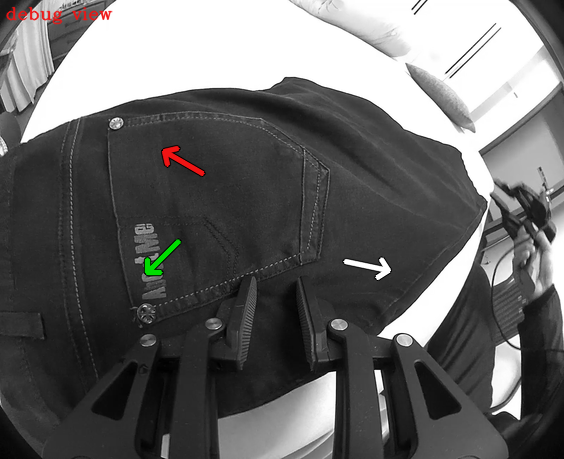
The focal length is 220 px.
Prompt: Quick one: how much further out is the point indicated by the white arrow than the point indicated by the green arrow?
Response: 2.9 inches

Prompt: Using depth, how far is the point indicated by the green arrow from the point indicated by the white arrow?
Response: 6.9 inches

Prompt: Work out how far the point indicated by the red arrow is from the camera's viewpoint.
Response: 4.7 inches

